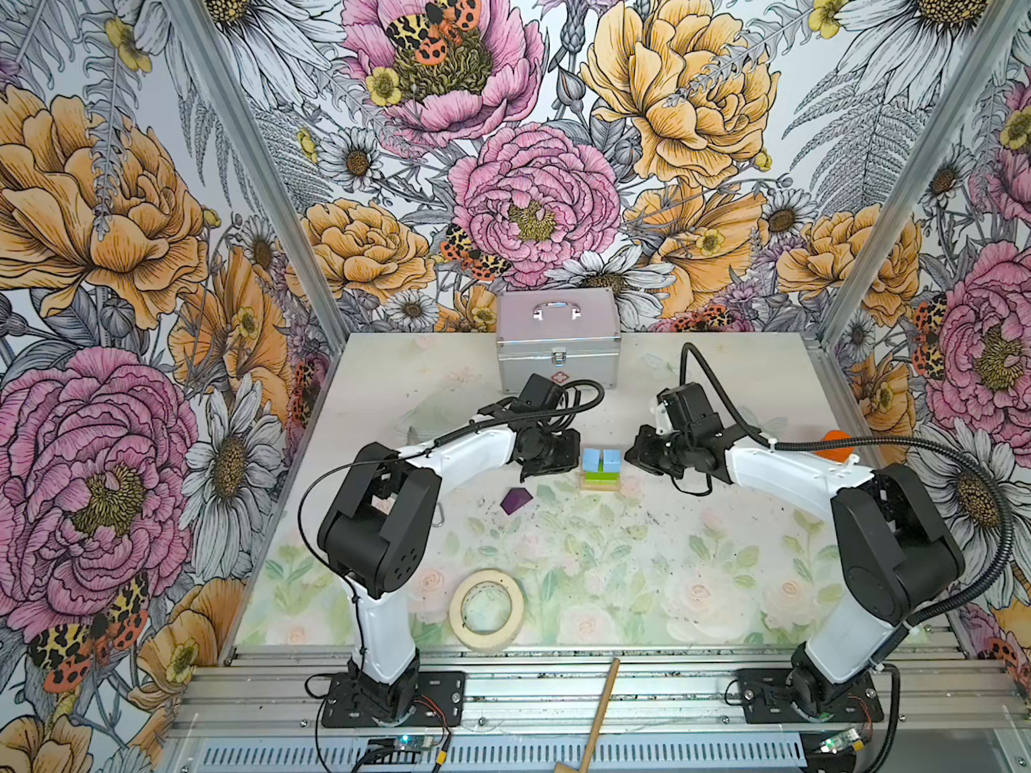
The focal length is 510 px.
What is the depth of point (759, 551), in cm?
90.5
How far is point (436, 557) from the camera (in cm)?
89.1
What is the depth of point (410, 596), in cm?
84.6
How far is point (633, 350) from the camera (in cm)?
118.8
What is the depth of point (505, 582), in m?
0.831
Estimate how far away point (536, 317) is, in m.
1.049
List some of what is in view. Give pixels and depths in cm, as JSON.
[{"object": "masking tape roll", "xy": [476, 640], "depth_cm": 78.3}, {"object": "purple wood block", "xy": [517, 497], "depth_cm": 95.1}]
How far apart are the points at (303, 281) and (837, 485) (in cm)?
105.5
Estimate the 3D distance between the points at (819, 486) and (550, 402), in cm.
39.3
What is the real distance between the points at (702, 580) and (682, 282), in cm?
63.4
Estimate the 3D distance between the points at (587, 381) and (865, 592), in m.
0.480
